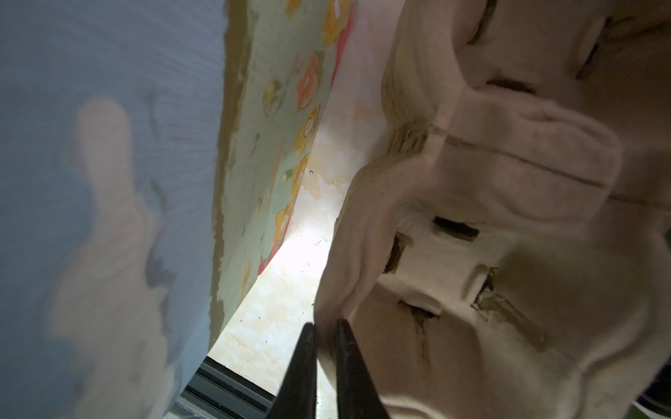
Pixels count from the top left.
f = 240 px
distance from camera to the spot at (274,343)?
25.3 centimeters
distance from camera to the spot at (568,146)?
7.0 centimeters
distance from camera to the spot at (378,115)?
19.8 centimeters
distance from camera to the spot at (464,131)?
7.4 centimeters
